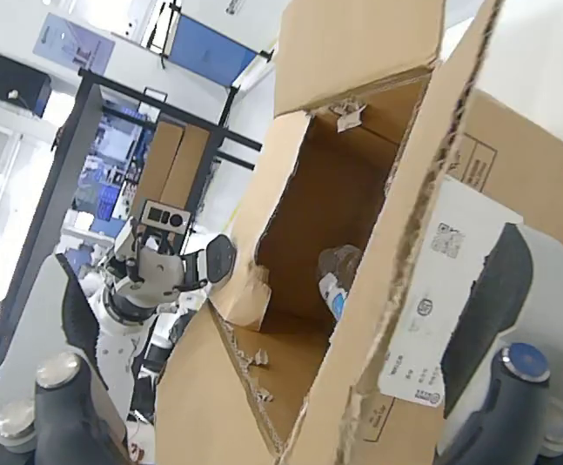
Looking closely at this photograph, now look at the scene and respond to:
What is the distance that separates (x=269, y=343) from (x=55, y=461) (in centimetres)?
36.0

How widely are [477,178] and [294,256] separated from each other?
1.064 feet

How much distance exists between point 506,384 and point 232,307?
1.245 ft

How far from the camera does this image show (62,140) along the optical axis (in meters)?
0.99

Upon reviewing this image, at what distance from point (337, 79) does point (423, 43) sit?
0.11 m

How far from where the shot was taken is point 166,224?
537 mm

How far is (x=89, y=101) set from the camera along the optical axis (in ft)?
3.38

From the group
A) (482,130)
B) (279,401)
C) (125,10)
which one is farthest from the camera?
(125,10)

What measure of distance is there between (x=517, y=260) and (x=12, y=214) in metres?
6.26

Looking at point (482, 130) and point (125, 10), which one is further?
point (125, 10)

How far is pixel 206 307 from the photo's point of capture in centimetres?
50.6

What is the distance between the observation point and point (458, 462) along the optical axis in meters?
0.07

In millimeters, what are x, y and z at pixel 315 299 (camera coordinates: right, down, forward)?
(42, 94, 551)

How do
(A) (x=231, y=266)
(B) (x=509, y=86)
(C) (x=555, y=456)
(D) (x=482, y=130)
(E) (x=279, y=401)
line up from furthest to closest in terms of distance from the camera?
(A) (x=231, y=266)
(B) (x=509, y=86)
(E) (x=279, y=401)
(D) (x=482, y=130)
(C) (x=555, y=456)

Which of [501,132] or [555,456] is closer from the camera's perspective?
[555,456]

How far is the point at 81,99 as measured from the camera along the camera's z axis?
101.2 centimetres

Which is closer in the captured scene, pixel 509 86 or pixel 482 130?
pixel 482 130

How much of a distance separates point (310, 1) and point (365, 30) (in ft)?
0.48

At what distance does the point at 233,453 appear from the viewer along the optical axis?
0.949 feet

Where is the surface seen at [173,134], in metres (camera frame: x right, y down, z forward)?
(-0.278, -0.236, 1.078)

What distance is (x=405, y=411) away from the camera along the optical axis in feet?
0.80

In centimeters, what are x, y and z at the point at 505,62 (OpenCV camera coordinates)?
(22.2, -16.6, 40.0)

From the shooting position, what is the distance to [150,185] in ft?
3.51
